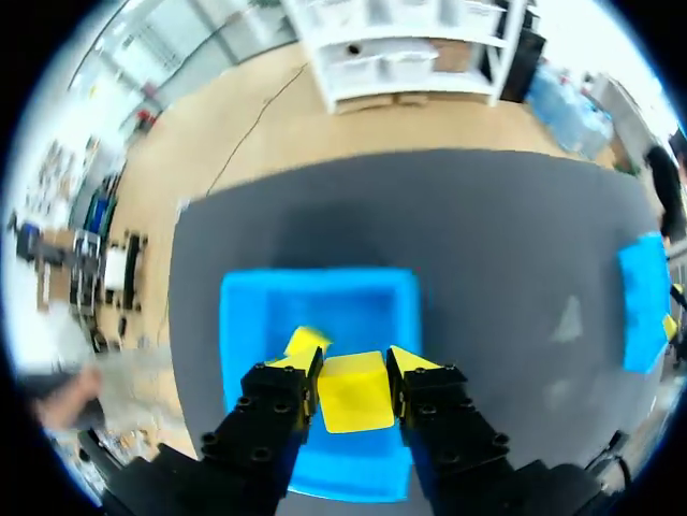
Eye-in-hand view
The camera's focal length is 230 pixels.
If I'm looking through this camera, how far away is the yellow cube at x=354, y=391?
9.5 cm

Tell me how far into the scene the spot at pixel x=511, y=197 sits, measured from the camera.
23.2 cm

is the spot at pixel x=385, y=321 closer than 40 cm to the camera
yes

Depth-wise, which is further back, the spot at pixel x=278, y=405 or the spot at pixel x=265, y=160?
the spot at pixel x=265, y=160

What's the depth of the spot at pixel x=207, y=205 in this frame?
29.7 cm

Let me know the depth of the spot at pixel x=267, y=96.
133.9 cm

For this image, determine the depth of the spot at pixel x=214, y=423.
22.5 cm

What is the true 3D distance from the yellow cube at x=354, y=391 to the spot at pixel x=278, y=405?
4.1 cm

